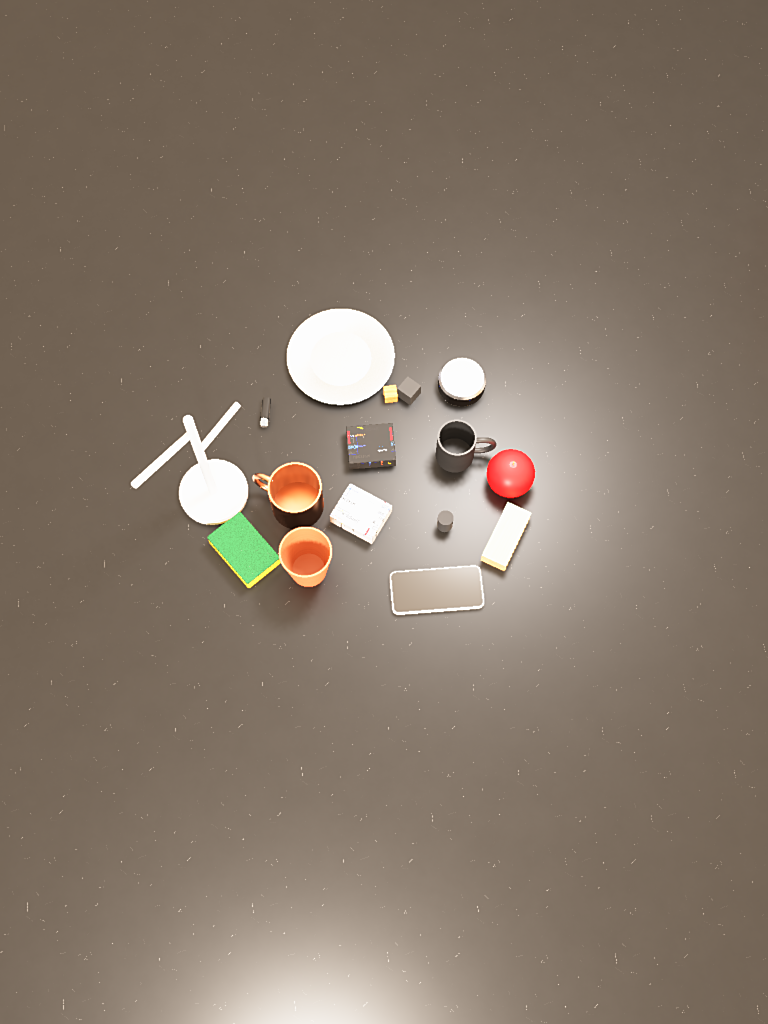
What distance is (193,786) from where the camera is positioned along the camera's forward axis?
6.229 feet

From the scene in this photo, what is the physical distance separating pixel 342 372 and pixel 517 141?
612mm

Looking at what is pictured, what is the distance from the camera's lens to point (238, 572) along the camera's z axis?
6.547 feet

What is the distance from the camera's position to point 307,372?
7.052ft

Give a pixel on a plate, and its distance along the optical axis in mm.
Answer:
[340, 356], 2167 mm

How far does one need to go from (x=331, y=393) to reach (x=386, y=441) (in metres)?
0.14

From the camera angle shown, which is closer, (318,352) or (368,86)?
(318,352)

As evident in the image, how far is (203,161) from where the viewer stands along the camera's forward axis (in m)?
2.32

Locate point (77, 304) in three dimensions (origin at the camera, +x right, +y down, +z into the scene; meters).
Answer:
(-0.569, -0.385, 2.208)

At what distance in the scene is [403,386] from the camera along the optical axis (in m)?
2.12

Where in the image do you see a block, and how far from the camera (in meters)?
(506,536), 2.021 meters

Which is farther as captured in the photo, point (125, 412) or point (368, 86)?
point (368, 86)

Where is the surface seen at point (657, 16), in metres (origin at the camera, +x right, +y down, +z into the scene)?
(0.564, -1.021, 2.450)

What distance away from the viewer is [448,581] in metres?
2.01

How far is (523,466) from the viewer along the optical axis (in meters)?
2.01

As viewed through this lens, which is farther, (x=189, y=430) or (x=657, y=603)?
(x=657, y=603)

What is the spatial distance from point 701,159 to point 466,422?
773 mm

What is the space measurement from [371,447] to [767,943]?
3.335 feet

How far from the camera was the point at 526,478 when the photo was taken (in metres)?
2.02
